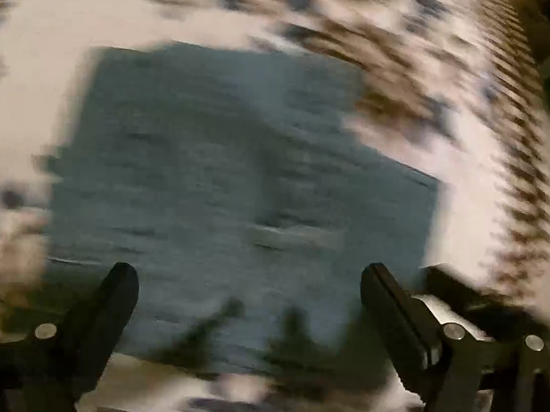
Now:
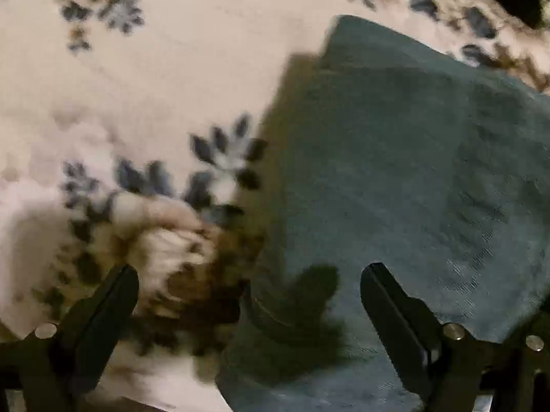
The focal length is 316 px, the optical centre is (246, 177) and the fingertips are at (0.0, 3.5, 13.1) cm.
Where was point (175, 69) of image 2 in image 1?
[32, 108]
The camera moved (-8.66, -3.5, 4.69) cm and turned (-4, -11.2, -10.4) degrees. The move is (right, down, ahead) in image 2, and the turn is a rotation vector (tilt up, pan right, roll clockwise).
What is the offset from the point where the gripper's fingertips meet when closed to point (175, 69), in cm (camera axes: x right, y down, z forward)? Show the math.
Match in image 1: (32, 108)
Lens distortion: too large to triangulate
Depth ~ 22.4 cm
Right of the camera ~ -5.4 cm
Down from the camera ~ -8.1 cm
From the fingertips = (right, down, depth) - fingertips = (-5.4, -8.1, 22.4) - (0.0, 3.5, 13.1) = (-5.4, -11.6, 9.3) cm
Between the fingers? no
